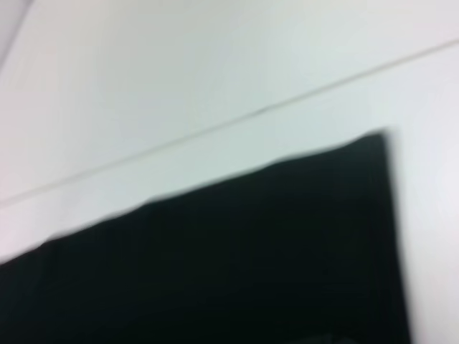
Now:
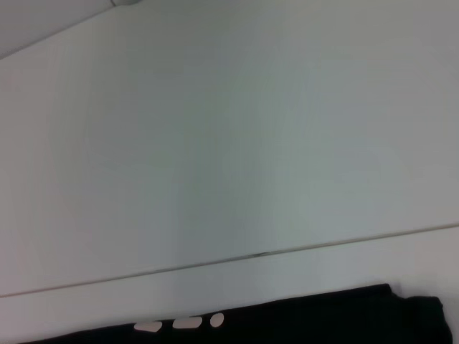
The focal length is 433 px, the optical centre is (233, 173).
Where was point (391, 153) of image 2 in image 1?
out of view
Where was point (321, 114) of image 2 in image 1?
out of view
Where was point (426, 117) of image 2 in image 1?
out of view
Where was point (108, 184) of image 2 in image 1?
[136, 76]
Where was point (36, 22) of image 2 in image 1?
out of view
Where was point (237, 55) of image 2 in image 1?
out of view
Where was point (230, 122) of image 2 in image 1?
out of view
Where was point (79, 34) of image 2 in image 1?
out of view
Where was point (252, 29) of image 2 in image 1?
out of view
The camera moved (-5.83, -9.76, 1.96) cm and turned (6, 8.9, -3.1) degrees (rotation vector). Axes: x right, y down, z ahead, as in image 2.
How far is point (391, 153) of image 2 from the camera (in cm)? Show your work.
In image 1: out of view, so can't triangulate
Depth ≈ 40.6 cm
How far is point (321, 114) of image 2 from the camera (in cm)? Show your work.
In image 1: out of view, so can't triangulate
Depth ≈ 47.3 cm
